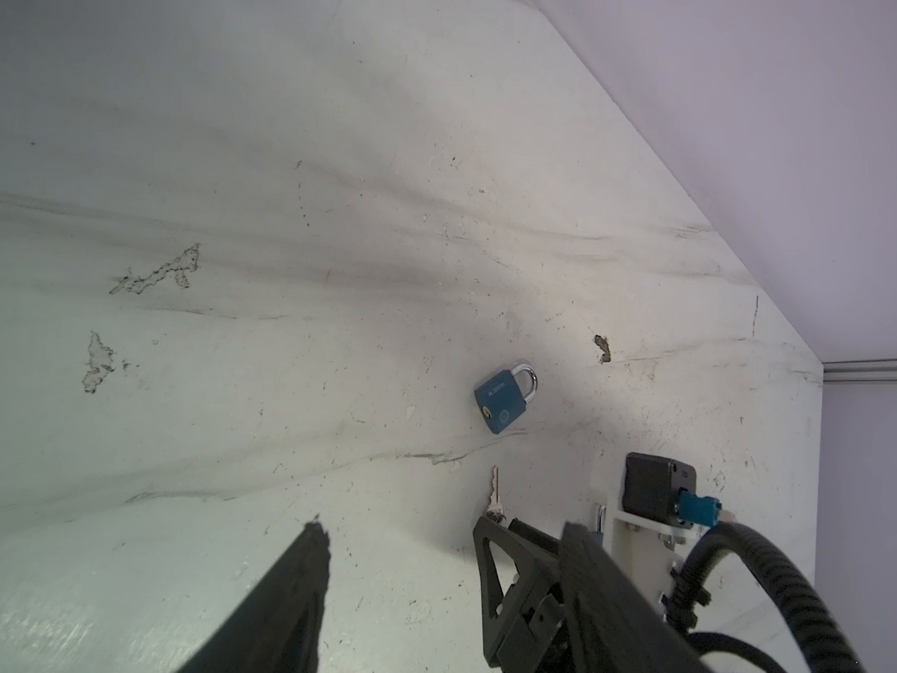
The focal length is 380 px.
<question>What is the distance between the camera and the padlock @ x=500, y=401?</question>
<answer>30.5 centimetres</answer>
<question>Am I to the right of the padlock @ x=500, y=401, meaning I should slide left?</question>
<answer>No</answer>
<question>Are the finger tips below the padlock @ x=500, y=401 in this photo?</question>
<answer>Yes</answer>
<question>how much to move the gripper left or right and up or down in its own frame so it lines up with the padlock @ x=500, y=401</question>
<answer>Right 4.4 centimetres, down 9.7 centimetres</answer>
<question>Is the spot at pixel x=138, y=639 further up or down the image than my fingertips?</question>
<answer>Down</answer>
